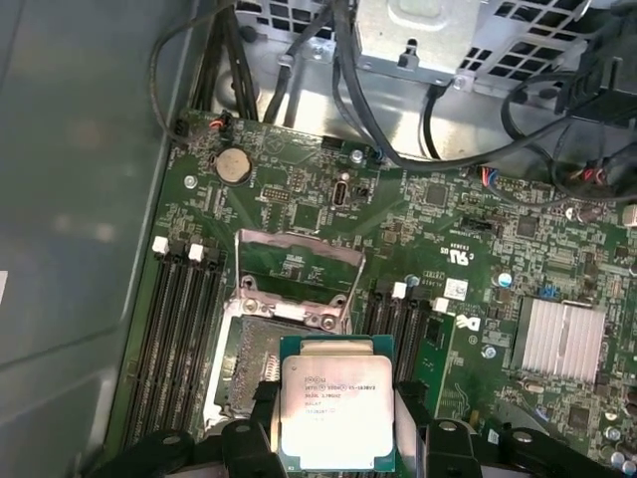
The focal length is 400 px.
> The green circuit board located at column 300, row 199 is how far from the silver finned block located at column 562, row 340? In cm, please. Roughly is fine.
17 centimeters
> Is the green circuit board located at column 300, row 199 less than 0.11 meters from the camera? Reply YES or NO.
NO
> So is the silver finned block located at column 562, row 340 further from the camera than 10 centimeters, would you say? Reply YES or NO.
YES
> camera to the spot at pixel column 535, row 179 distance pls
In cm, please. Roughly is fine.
25 centimeters
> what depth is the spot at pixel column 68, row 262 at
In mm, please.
164 millimeters
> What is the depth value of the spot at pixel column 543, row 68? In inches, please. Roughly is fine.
9 inches
